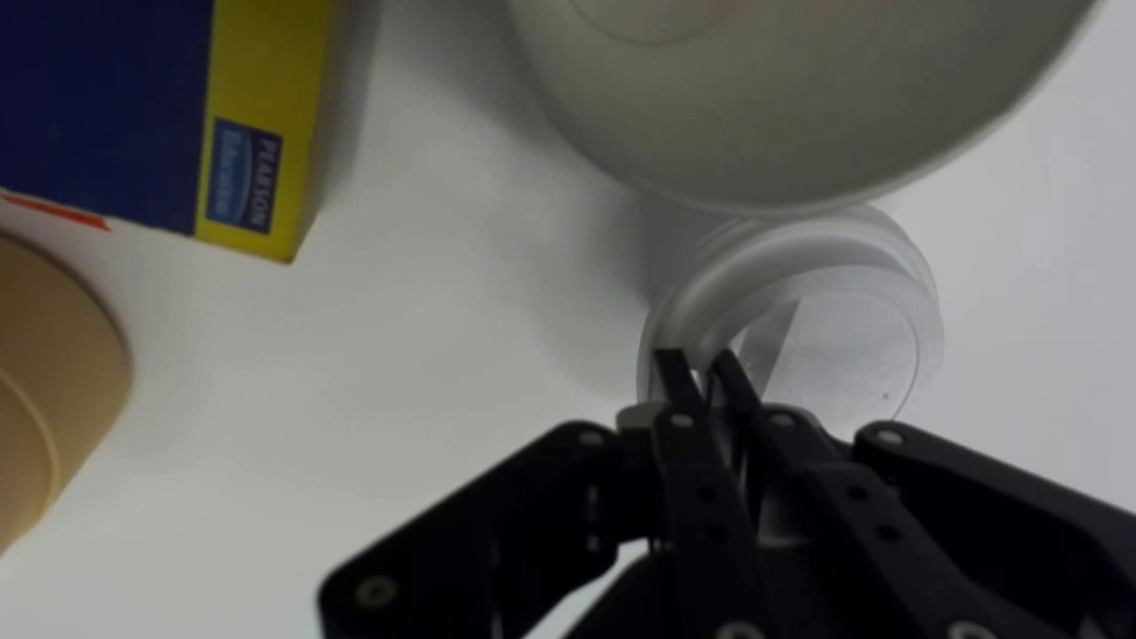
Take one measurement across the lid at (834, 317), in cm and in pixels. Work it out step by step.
Real size ≈ 7.4 cm
Edge pixels: (671, 288), (943, 337)
Size in the image = √((943 − 671)² + (337 − 288)²) = 276 px
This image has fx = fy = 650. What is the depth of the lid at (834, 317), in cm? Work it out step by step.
Depth = focal length × real size / size in the image = 650 × 7.4 / 276 = 17.4 cm
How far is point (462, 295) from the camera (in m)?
0.227
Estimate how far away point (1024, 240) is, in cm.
24.0
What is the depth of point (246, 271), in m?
0.214
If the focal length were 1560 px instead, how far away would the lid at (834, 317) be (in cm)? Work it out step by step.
Depth = focal length × real size / size in the image = 1560 × 7.4 / 276 = 41.8 cm
